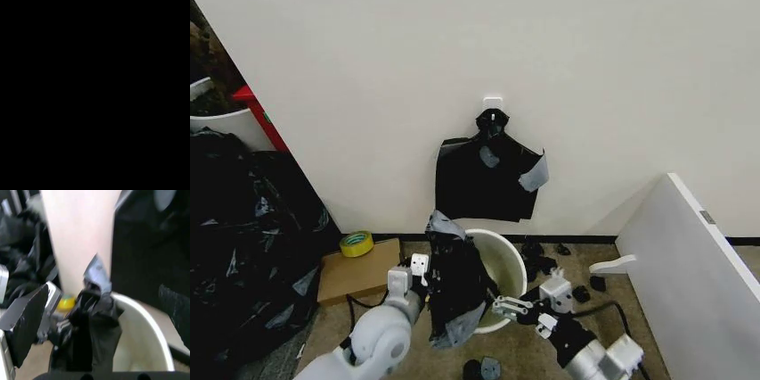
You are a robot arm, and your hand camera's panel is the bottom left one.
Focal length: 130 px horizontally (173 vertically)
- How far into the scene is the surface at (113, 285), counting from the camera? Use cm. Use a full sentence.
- As far as I can tell, the surface at (113, 285) is 55 centimetres from the camera.
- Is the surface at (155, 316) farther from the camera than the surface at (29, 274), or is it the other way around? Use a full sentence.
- Of the surface at (155, 316) and the surface at (29, 274), the more remote from the camera is the surface at (29, 274).
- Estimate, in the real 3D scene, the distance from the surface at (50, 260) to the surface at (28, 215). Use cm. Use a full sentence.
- The surface at (50, 260) and the surface at (28, 215) sit about 39 centimetres from each other.
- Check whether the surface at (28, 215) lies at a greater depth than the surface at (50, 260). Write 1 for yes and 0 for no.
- 1
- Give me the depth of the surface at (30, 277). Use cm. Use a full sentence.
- Measured from the camera, the surface at (30, 277) is 73 centimetres away.
